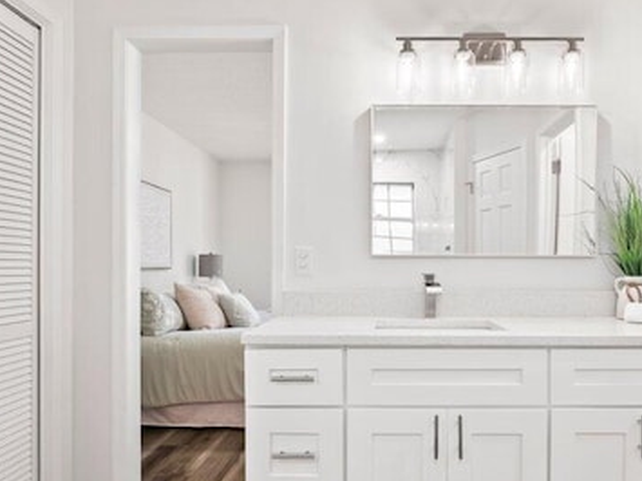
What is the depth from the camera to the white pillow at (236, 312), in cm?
482.0
